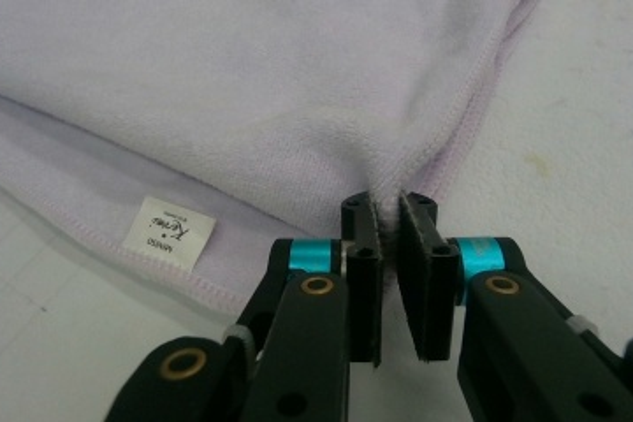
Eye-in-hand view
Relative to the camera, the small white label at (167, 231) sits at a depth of 13 cm.
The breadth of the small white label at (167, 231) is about 2 cm.
